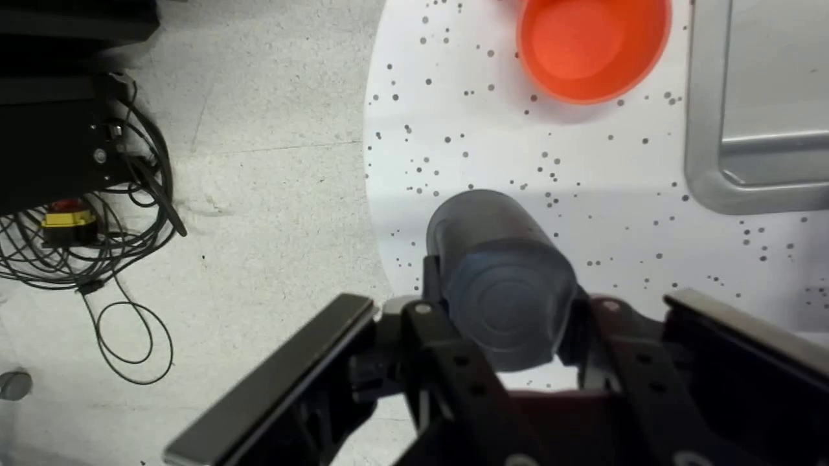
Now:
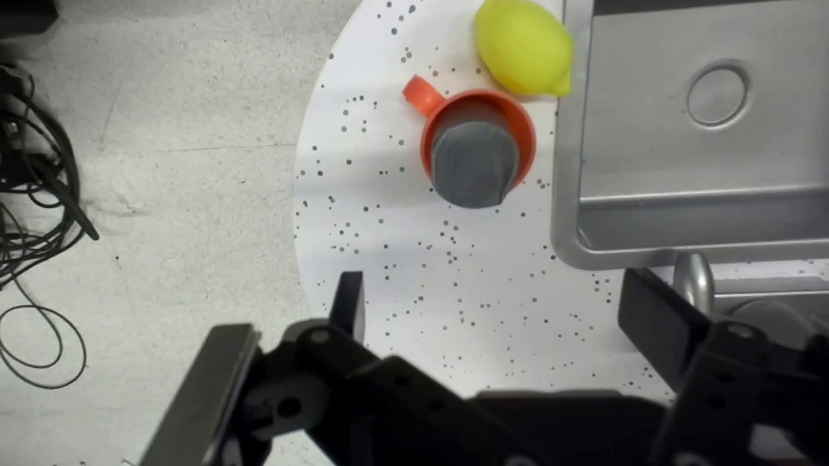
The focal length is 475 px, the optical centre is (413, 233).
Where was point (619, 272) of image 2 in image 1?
[779, 217]
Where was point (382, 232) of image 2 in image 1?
[467, 169]
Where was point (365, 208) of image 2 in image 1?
[447, 139]
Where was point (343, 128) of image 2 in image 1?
[423, 39]
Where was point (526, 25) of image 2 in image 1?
out of view
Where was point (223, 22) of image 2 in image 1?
[306, 20]
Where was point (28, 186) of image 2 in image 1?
[129, 186]
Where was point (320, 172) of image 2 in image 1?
[395, 97]
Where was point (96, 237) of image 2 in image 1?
[185, 234]
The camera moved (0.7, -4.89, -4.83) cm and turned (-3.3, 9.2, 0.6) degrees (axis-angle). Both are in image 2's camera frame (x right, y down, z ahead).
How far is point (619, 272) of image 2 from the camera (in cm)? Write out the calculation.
In image 1: (779, 217)
Lens distortion: small
Without the rotation = (779, 217) rotated by (3.3, -9.2, -0.6) degrees = (671, 189)
Disparity in y = 189 - 272 = -83 px
Pixels from centre = 189 - 233 = -44 px
Depth = (focal length · move down - pixels from centre · move ahead) / disparity = (475 · (-4.89) - (-44) · (-4.83)) / (-83) = (-2322.75 - 212.52) / (-83) = -2535.27 / (-83) = 30.5 cm
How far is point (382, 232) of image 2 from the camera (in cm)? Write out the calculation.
In image 1: (467, 169)
Lens distortion: small
Without the rotation = (467, 169) rotated by (3.3, -9.2, -0.6) degrees = (390, 141)
Disparity in y = 141 - 232 = -91 px
Pixels from centre = 141 - 233 = -92 px
Depth = (focal length · move down - pixels from centre · move ahead) / disparity = (475 · (-4.89) - (-92) · (-4.83)) / (-91) = (-2322.75 - 444.36) / (-91) = -2767.11 / (-91) = 30.4 cm
